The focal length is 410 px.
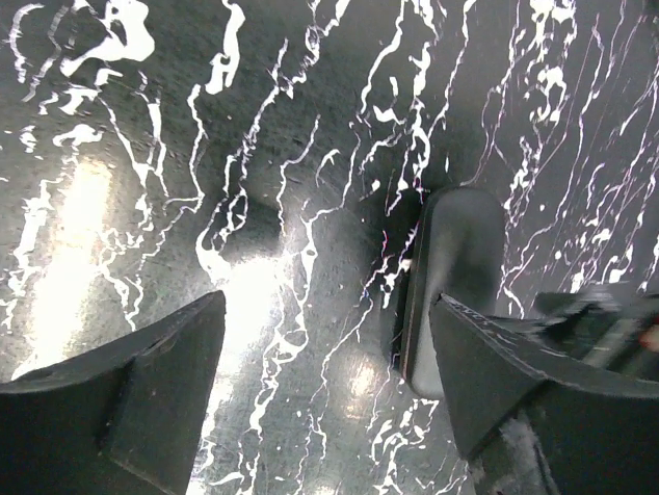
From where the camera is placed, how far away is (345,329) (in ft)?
0.980

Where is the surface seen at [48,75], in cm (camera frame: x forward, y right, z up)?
(21.4, -14.9, 9.1)

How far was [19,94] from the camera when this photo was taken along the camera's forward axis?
212 millimetres

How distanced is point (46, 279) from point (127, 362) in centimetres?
19.1

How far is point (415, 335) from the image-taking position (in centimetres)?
29.0

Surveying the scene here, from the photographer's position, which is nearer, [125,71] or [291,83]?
[125,71]

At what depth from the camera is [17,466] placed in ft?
0.185

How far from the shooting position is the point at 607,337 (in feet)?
0.535

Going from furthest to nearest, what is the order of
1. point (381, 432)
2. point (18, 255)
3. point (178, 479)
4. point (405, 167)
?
point (381, 432) > point (405, 167) > point (18, 255) > point (178, 479)

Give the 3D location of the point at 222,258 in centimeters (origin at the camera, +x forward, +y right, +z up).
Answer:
(26.0, -6.8, -0.7)

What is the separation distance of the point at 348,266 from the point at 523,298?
169 millimetres

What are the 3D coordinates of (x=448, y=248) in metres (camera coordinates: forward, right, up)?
(0.287, 0.084, 0.000)

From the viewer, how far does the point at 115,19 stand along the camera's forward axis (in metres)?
0.220

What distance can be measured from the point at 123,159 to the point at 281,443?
22.3 cm

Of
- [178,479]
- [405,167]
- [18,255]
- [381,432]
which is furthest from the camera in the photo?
[381,432]

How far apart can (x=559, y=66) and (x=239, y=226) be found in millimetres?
279

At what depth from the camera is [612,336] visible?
16.1 cm

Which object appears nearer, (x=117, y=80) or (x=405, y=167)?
(x=117, y=80)

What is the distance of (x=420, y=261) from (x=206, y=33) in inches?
7.76

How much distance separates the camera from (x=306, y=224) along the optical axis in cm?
27.4

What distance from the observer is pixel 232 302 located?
268 mm

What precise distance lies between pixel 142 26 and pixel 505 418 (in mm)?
254

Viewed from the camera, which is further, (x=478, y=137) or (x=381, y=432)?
(x=381, y=432)
